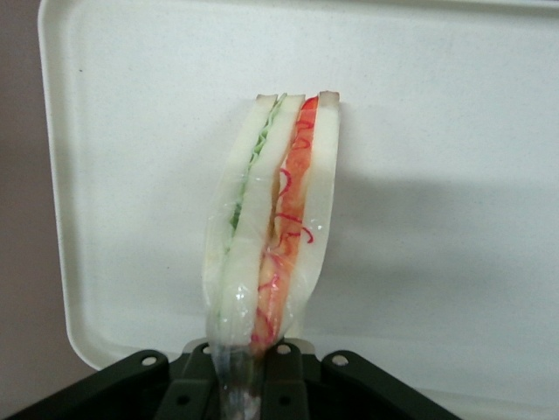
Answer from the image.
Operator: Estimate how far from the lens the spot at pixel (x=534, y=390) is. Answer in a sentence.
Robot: By my estimate, the spot at pixel (x=534, y=390) is 9.4 in from the camera.
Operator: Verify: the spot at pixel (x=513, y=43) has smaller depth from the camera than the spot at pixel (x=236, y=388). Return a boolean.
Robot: false
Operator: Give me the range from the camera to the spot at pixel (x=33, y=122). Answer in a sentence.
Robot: From the lens, the spot at pixel (x=33, y=122) is about 8.7 in away.
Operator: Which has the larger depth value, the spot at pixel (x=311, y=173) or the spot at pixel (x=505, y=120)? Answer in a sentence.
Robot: In this photo, of the spot at pixel (x=311, y=173) and the spot at pixel (x=505, y=120), the more distant one is the spot at pixel (x=505, y=120).
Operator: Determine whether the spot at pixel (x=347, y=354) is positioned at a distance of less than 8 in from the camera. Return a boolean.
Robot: true
